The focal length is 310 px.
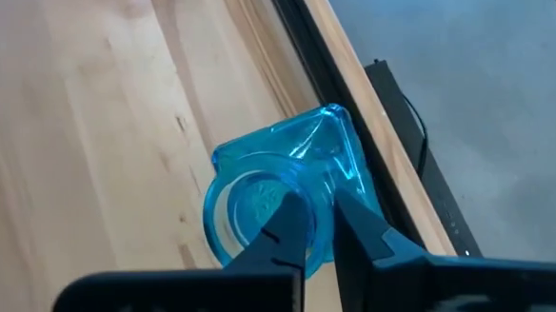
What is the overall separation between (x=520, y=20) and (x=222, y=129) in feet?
4.961

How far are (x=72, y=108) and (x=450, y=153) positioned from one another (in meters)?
1.170

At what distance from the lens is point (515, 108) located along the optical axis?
1.145 m

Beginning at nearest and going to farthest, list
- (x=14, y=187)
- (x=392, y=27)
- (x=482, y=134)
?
(x=14, y=187), (x=482, y=134), (x=392, y=27)

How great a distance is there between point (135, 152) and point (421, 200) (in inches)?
8.52

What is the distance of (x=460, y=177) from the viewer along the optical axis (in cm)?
109.3

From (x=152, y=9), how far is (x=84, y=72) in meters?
0.077

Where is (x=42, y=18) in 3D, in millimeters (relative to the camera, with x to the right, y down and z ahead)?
(-200, -117, 266)

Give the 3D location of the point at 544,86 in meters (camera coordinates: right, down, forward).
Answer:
(1.031, -0.271, 1.164)

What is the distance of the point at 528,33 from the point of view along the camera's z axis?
3.962 feet

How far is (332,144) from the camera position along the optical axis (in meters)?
0.127

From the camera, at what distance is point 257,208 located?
12.2cm

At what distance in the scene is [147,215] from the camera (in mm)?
232

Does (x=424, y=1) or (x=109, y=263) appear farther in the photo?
(x=424, y=1)

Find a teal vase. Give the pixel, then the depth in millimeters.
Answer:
(290, 171), 117 millimeters

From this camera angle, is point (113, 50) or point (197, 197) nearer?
point (197, 197)

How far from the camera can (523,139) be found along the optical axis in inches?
44.13

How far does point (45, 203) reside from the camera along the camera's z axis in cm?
23.4
